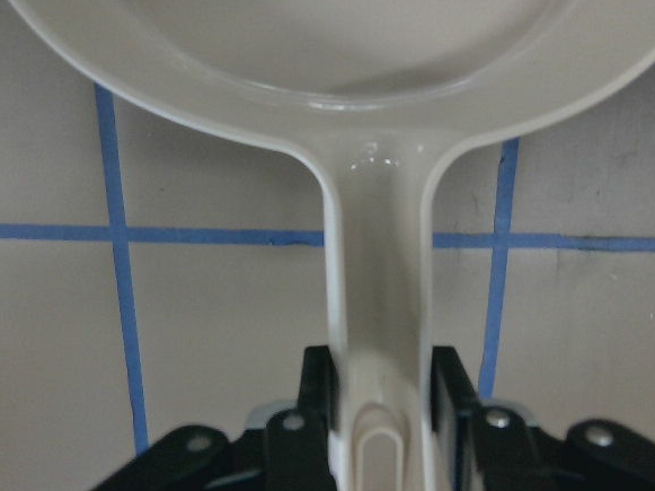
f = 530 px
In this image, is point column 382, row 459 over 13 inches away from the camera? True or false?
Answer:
False
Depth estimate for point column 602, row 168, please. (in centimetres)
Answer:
31.4 centimetres
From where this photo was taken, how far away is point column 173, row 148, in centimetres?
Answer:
31.3 centimetres
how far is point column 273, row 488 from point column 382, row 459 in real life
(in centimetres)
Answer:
8.1 centimetres
